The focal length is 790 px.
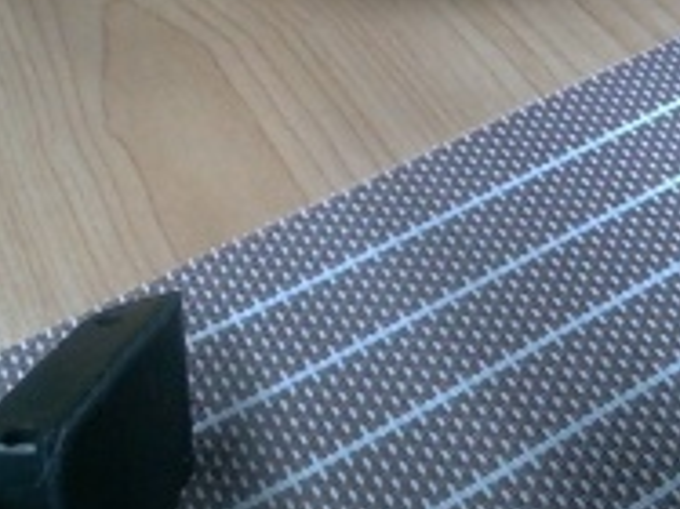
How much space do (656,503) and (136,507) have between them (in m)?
0.064

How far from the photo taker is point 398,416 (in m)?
0.106

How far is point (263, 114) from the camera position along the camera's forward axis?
0.138 meters

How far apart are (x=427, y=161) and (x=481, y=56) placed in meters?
0.026

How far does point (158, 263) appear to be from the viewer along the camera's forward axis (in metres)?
0.122

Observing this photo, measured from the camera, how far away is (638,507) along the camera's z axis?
97 millimetres

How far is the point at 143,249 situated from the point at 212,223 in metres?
0.011

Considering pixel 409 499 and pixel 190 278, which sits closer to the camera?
pixel 409 499

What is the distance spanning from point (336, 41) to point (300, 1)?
0.013m

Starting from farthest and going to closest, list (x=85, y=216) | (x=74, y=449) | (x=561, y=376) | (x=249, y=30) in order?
(x=249, y=30), (x=85, y=216), (x=561, y=376), (x=74, y=449)

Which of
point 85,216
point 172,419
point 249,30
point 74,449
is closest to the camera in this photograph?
point 74,449

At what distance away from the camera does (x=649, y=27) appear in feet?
0.474

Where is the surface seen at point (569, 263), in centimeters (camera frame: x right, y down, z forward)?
(3.5, 0.1, 11.8)

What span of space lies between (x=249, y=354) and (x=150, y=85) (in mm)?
57

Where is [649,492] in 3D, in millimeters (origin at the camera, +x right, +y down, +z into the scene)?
(40, 31, 98)

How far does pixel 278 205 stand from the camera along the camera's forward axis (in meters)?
0.127

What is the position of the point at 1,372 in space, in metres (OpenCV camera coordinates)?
(-0.048, 0.017, 0.113)

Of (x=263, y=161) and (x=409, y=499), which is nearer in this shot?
(x=409, y=499)

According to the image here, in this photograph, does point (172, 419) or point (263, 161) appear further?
point (263, 161)

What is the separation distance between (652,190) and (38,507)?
10.1 cm

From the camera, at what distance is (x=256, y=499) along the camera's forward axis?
10.1 cm

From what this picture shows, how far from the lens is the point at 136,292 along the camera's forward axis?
119 mm

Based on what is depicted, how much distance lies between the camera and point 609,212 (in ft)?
0.401
